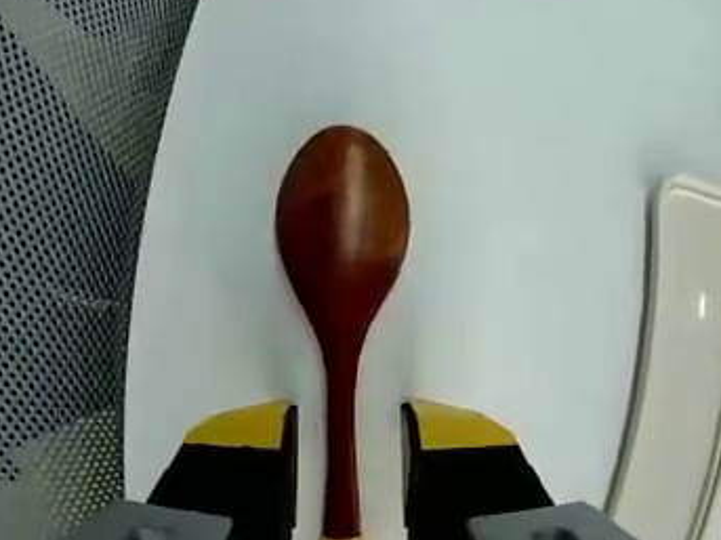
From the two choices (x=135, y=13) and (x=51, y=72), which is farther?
(x=135, y=13)

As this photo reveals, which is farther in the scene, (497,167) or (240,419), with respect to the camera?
(497,167)

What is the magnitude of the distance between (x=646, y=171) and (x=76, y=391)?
0.232 m

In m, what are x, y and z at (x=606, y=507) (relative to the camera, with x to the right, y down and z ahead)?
(0.087, 0.087, 0.124)

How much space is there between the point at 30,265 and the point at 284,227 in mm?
90

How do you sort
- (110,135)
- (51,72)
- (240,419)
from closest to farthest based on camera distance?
1. (240,419)
2. (51,72)
3. (110,135)

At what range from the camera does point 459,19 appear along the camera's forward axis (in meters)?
0.155

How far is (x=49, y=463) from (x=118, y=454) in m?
0.030

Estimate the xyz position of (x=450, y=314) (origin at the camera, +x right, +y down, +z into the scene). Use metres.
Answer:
(0.028, 0.014, 0.136)

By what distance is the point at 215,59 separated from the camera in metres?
0.150

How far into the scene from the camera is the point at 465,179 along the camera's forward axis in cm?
14.3

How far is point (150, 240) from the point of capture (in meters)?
0.138

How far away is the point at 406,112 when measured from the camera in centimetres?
14.7

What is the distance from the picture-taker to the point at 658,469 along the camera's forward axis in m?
0.125

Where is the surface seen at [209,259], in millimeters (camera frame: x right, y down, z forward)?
(-48, -3, 137)

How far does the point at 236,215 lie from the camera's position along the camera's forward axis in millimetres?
140

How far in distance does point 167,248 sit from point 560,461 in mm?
148

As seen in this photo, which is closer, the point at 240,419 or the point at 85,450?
the point at 240,419

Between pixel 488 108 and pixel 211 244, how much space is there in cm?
10.8

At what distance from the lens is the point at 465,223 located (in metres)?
0.141

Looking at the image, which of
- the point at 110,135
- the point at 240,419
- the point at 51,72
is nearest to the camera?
the point at 240,419

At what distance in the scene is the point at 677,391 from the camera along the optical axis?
0.130 m

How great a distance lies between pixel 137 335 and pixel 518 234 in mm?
130
